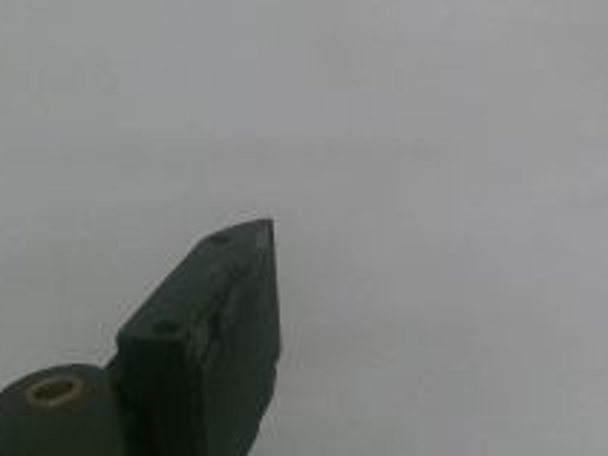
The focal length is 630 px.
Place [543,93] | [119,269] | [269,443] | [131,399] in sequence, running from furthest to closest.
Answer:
1. [543,93]
2. [119,269]
3. [269,443]
4. [131,399]

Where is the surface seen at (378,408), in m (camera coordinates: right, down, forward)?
(0.018, 0.044, 0.149)

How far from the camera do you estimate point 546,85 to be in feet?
0.75

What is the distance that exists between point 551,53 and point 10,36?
0.19 metres

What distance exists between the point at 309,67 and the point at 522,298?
0.10m

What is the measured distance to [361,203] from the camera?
18.4cm

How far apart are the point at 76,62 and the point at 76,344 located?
0.09 meters

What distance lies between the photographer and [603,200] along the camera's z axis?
19.8 centimetres

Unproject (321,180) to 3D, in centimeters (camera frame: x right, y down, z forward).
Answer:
(0.6, -1.4, 18.7)

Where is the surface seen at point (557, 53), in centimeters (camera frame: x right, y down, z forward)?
(10.2, -7.0, 24.1)

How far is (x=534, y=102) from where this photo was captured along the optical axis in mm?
222

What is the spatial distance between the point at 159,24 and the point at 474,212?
0.12 meters

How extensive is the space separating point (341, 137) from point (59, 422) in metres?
0.15

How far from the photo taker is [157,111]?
194 millimetres

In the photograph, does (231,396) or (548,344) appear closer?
(231,396)

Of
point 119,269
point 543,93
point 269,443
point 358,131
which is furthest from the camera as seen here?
point 543,93

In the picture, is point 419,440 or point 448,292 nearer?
point 419,440

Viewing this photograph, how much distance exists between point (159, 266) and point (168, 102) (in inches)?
2.25

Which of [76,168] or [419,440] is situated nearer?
[419,440]

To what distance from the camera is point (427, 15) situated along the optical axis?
0.790 ft

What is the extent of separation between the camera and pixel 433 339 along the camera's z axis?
161 mm

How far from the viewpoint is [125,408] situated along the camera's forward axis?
0.234 ft

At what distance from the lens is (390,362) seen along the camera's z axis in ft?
0.51
